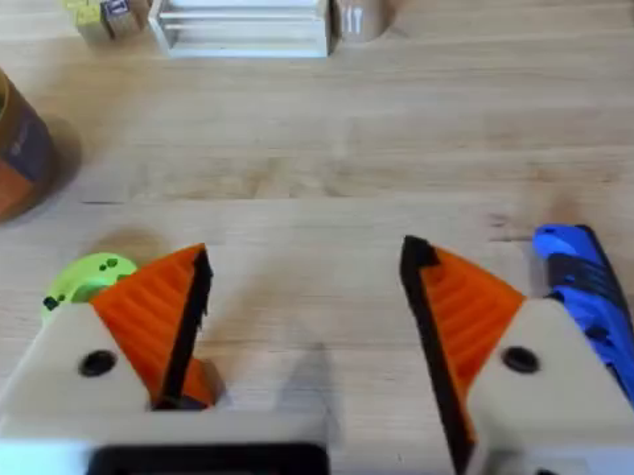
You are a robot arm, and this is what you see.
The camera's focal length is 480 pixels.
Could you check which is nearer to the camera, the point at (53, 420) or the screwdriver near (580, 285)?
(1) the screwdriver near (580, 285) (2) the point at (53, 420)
(2)
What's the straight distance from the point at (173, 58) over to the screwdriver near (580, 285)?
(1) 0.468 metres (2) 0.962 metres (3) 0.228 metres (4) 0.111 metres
(1)
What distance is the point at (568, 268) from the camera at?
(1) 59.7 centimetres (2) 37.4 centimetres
(2)
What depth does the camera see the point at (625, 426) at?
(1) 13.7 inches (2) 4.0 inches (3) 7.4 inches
(2)
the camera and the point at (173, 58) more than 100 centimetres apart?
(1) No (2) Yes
(1)
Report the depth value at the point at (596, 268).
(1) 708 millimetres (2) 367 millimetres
(2)
